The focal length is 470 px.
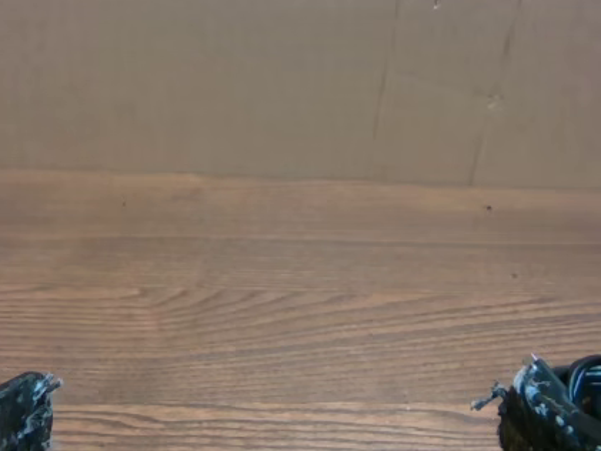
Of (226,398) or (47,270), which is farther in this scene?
(47,270)

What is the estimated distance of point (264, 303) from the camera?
1.275 feet

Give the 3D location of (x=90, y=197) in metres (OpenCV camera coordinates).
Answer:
(-0.245, -0.032, 0.531)

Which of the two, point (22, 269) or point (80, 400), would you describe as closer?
point (80, 400)

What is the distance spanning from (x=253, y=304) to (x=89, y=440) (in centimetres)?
16.1

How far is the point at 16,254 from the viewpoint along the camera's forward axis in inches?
16.41

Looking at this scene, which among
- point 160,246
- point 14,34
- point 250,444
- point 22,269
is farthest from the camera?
point 14,34

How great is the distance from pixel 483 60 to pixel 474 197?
171mm

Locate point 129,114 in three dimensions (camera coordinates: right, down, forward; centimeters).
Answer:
(-21.3, -13.7, 56.9)

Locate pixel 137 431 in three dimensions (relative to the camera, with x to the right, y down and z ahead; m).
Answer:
(-0.098, 0.124, 0.270)

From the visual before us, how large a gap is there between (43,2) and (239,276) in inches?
15.07

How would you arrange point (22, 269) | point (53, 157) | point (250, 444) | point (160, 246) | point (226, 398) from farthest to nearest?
point (53, 157) > point (160, 246) > point (22, 269) > point (226, 398) > point (250, 444)

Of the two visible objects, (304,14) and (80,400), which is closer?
(80,400)

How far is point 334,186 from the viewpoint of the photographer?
0.61 m

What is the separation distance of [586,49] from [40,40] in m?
0.66

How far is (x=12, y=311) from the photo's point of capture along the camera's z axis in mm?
349

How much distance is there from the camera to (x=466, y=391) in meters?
0.32

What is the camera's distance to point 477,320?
0.39 meters

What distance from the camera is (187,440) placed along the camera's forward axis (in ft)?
0.88

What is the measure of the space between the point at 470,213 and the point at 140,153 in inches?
16.58

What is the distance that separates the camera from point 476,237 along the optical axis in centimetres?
52.0

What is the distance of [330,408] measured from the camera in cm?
29.9
